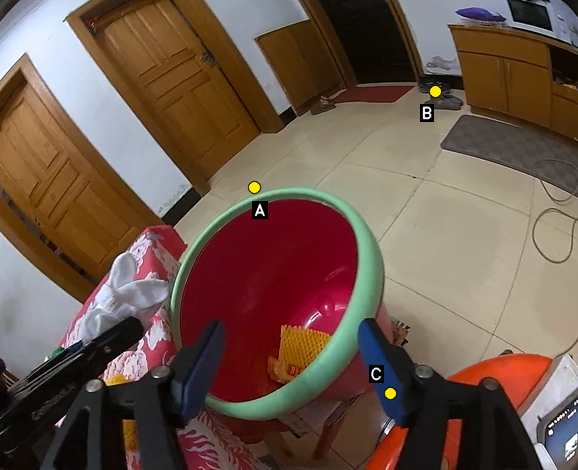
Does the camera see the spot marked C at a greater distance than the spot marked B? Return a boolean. false
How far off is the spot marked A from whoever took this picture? roughly 158.7 cm
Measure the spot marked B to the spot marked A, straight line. roughly 157.8 cm
